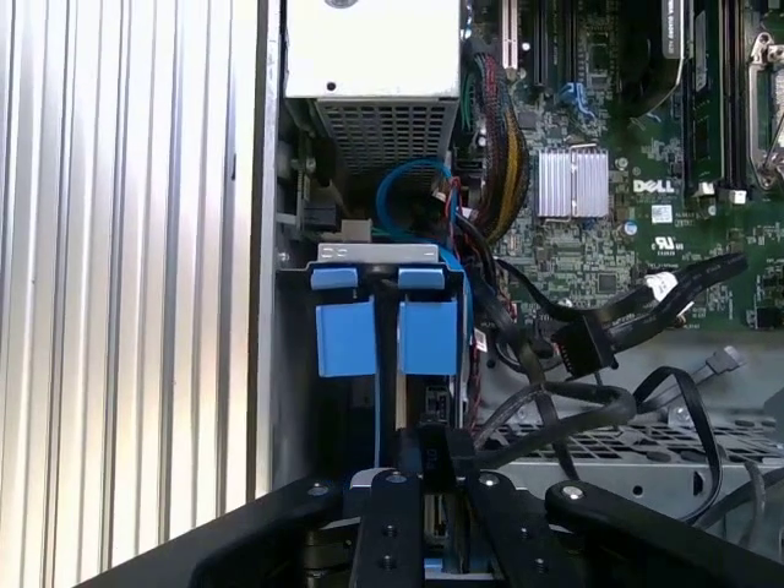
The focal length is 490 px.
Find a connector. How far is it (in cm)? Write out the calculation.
Position in the image: (583, 343)
Opposite edges: (573, 322), (596, 370)
Size in the image = sqrt((596 - 573)^2 + (370 - 322)^2) = 53 px
Actual size: about 1.4 cm
Depth = focal length * actual size / size in the image = 490 * 1.4 / 53 = 12.9 cm
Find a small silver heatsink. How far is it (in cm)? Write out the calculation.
Position in the image: (572, 174)
Opposite edges: (538, 183), (608, 183)
Size in the image = 608 - 538 = 70 px
Actual size: about 4.3 cm
Depth = focal length * actual size / size in the image = 490 * 4.3 / 70 = 30.1 cm
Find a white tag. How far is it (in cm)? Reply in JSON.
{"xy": [659, 211], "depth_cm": 30.7}
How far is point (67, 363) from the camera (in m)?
0.337
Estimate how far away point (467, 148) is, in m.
0.311
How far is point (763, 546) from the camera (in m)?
0.195
